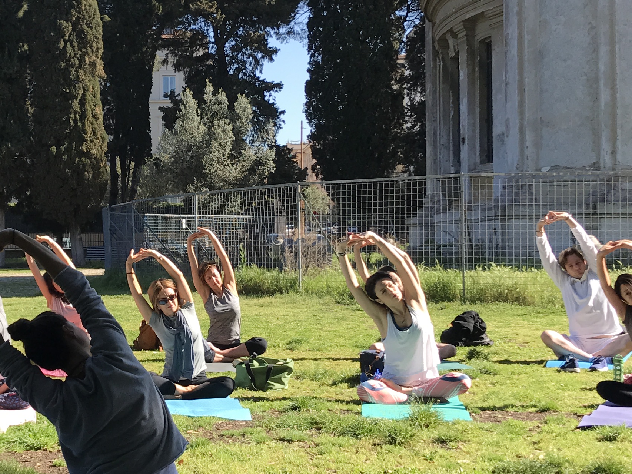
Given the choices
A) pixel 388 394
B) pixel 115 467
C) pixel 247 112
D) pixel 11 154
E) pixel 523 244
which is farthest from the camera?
pixel 247 112

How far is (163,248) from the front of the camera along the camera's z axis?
73.1ft

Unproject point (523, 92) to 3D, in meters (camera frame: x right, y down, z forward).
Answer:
(4.54, -3.24, 25.04)

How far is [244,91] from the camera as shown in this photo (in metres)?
47.7

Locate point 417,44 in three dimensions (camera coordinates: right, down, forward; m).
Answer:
(3.98, -7.70, 44.21)

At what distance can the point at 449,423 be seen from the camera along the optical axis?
8633 mm

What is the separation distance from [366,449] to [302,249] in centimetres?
1308

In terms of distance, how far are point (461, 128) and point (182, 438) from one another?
27.6 meters

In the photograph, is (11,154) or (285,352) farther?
(11,154)

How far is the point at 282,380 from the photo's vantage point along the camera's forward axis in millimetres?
10478

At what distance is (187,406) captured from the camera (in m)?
9.28

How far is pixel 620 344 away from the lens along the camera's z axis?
11.0 m

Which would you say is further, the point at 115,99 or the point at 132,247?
the point at 115,99

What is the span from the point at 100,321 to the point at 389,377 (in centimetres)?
548

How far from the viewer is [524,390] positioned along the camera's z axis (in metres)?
10.3

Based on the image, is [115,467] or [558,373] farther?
[558,373]

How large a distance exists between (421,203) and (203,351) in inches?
458

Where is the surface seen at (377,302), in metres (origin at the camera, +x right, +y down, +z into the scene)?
(0.52, 0.56, 9.60)

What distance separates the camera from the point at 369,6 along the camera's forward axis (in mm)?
39645

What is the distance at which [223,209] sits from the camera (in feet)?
80.9

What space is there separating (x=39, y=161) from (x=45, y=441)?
2953cm

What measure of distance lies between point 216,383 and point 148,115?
114 feet

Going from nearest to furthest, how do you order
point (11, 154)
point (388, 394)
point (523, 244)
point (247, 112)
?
point (388, 394), point (523, 244), point (11, 154), point (247, 112)
